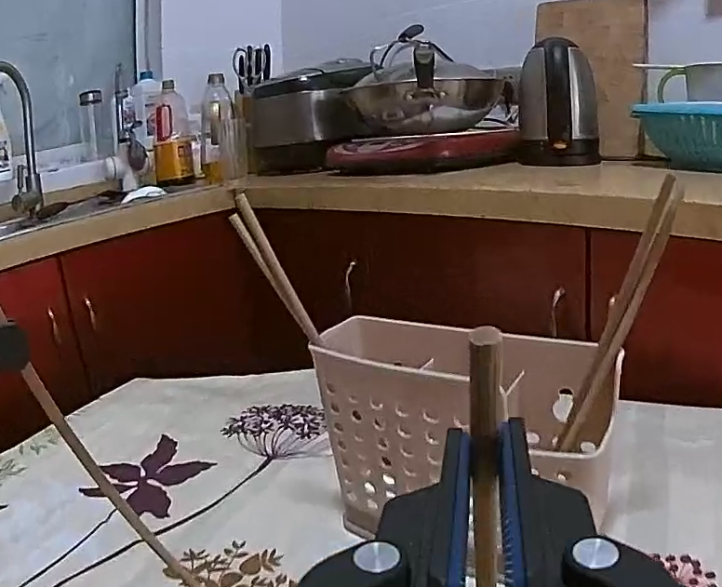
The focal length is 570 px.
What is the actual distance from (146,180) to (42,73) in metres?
0.555

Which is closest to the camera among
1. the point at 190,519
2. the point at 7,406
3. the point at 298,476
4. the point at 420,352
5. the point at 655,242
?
the point at 655,242

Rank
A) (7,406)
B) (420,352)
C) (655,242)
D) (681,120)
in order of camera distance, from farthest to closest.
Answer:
(7,406), (681,120), (420,352), (655,242)

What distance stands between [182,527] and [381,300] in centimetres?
53.2

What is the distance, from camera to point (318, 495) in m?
0.437

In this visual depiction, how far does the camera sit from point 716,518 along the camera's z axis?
32.2 cm

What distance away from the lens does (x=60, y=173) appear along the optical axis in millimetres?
1327

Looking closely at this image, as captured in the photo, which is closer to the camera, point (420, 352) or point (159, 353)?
point (420, 352)

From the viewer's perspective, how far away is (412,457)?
1.068 ft

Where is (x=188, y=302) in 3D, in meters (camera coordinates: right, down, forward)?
(-0.332, 0.016, 1.057)

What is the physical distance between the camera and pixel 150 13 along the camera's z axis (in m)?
1.489

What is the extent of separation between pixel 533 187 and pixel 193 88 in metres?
1.133

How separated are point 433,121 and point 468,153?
99 millimetres

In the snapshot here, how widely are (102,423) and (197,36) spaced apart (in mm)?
1331

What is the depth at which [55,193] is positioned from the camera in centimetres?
128.9

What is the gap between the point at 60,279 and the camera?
0.868m

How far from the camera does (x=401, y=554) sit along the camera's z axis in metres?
0.080

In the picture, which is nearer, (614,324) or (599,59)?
(614,324)

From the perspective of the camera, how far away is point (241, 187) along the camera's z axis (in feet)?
3.562

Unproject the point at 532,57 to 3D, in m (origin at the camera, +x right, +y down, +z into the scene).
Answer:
(0.281, -0.411, 0.893)

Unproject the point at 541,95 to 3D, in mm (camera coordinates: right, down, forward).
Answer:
(293, -337, 886)

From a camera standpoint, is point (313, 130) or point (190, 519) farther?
point (313, 130)

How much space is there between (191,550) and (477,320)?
49.7cm
